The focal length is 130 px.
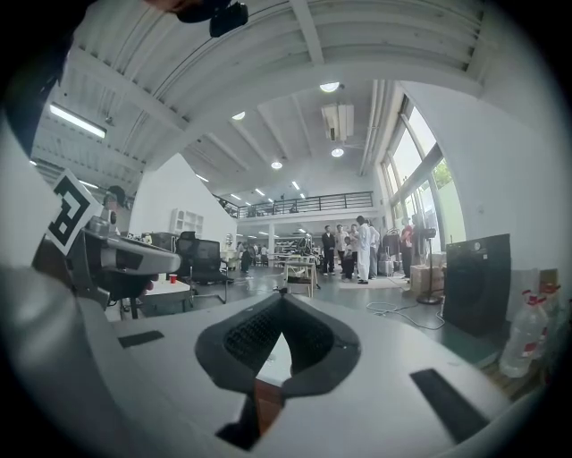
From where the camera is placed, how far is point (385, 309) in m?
1.414

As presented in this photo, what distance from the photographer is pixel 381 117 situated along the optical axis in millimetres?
2881

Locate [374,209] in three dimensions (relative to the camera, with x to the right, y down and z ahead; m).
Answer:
(3.842, -0.734, 5.162)

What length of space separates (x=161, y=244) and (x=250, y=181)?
6572 mm

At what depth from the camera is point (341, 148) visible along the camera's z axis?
207.21 inches

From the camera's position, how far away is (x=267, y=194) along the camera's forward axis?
25.070ft

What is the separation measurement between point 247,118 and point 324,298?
623.4 cm

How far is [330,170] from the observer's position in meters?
6.445

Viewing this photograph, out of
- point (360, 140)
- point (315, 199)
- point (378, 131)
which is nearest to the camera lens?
point (378, 131)

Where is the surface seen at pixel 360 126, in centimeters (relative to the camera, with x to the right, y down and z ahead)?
(277.3, -369.7, 392.6)

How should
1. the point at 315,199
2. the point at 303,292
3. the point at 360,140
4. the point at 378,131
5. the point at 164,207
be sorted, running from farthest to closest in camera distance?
1. the point at 315,199
2. the point at 360,140
3. the point at 378,131
4. the point at 164,207
5. the point at 303,292

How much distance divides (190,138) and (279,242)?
5.919 m

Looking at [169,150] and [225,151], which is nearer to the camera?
[169,150]

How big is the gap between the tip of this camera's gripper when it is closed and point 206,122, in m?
2.092

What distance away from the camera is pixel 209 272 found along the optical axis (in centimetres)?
195.6

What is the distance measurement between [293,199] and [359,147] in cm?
392.9

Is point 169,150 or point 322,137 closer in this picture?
point 169,150

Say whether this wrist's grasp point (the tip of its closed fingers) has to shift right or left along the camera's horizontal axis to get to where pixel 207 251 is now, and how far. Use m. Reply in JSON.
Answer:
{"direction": "left", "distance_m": 1.329}

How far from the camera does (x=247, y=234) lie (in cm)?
723.9

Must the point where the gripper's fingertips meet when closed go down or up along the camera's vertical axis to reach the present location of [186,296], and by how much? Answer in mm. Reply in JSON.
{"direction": "down", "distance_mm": 558}

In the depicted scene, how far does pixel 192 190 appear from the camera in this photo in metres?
3.810

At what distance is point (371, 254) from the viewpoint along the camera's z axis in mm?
3235

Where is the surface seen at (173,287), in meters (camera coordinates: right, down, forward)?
(-0.990, 0.540, 0.940)

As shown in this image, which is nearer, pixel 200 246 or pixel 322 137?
pixel 200 246

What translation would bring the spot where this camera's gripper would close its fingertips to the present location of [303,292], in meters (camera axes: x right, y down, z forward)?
(0.373, 1.266, 2.459)

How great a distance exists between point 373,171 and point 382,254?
142.99 inches

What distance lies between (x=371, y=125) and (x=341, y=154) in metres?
1.761
